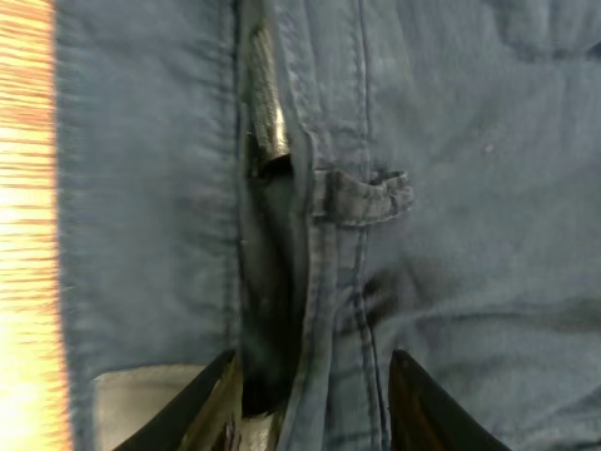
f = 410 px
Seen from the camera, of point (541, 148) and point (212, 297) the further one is point (541, 148).
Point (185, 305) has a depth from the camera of 4.1 inches.
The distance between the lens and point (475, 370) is 5.3 inches.
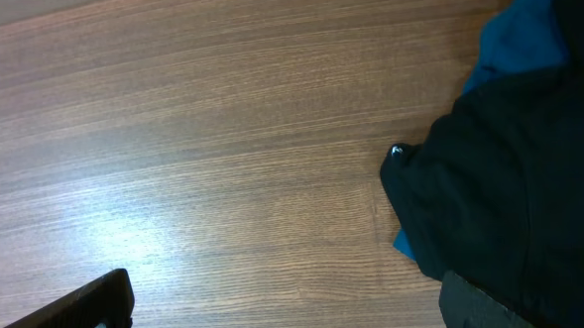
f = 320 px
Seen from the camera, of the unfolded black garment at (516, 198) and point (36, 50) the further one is point (36, 50).
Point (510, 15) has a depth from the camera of 11.4 inches.
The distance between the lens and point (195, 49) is 14.5 inches.
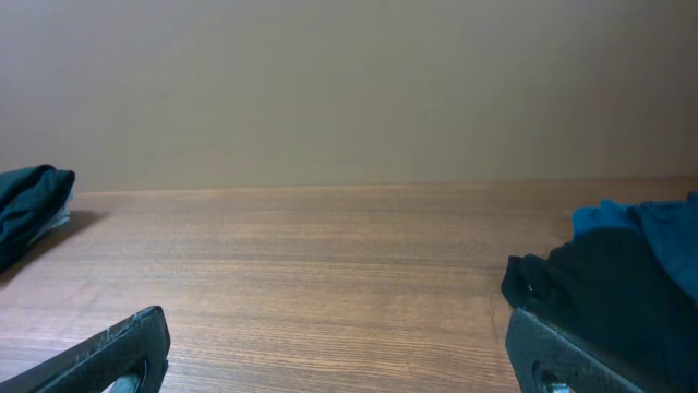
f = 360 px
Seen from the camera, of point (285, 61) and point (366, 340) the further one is point (285, 61).
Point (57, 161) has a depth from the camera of 28.0 inches.
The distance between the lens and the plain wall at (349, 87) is 22.0 inches.
